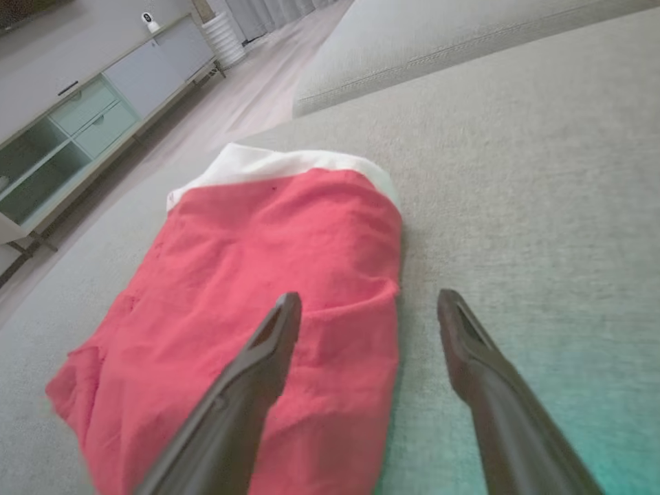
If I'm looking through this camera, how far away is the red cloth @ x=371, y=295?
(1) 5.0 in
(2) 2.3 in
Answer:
1
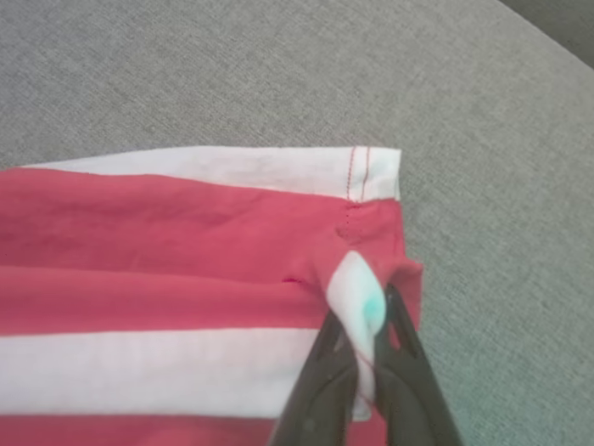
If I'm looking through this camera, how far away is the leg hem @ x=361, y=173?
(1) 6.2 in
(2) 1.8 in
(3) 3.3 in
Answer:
1
